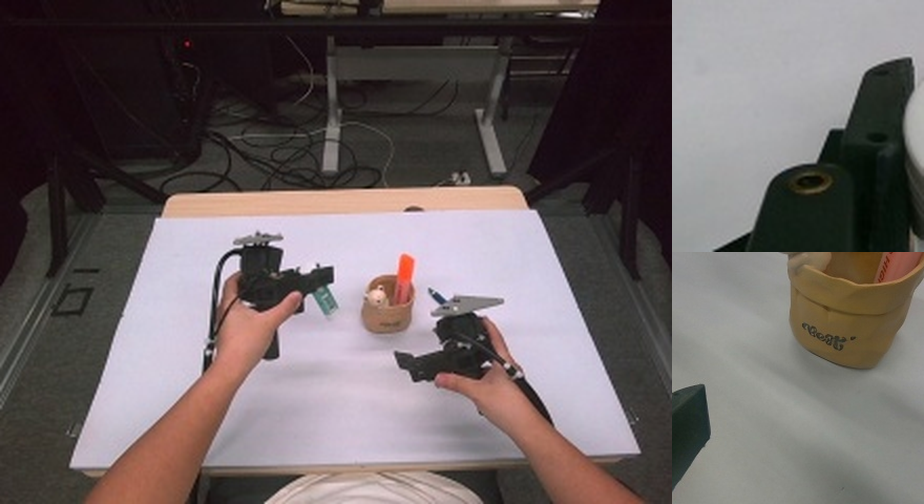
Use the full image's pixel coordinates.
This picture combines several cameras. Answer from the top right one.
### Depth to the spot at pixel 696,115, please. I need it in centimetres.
It's roughly 26.2 centimetres from the lens.

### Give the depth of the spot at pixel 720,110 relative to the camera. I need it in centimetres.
The depth is 26.6 centimetres.

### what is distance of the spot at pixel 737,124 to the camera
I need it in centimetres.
It's roughly 26.4 centimetres from the lens.

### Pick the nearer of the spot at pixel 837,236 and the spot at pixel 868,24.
I'd say the spot at pixel 837,236.

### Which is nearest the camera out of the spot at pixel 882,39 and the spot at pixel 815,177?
The spot at pixel 815,177.

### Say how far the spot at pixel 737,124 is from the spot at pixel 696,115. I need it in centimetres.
It's about 1.8 centimetres.

